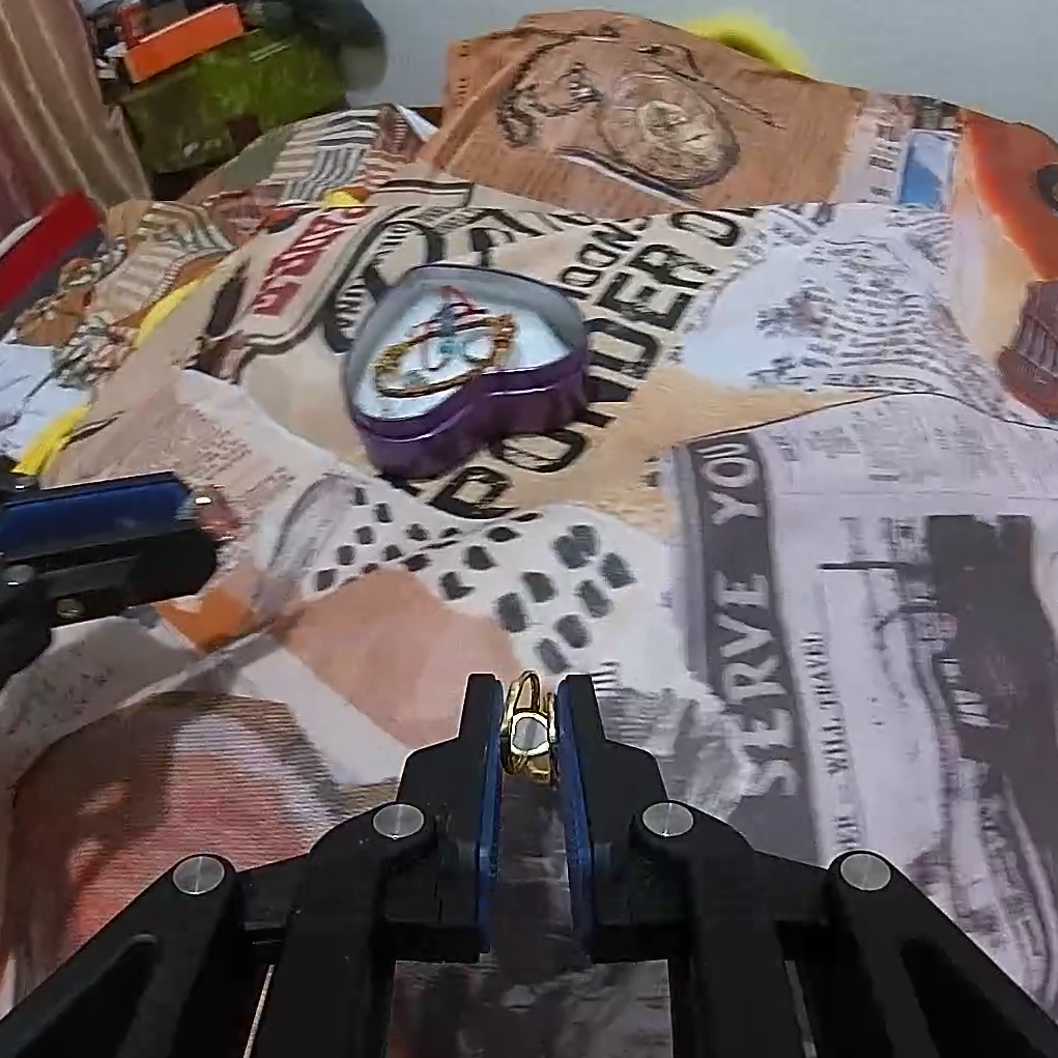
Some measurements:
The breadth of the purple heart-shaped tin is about 10.1 cm.
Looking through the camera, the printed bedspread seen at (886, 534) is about 17.9 cm away.
